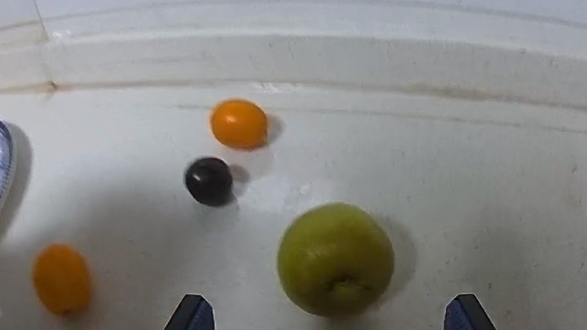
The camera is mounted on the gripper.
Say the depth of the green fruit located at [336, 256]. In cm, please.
16.9 centimeters
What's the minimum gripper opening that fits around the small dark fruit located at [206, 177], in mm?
26 millimeters
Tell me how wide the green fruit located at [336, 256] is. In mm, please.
47 millimeters
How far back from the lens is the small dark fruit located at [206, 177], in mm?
231 millimeters
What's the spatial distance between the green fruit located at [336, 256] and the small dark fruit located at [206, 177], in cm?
9.6 centimeters
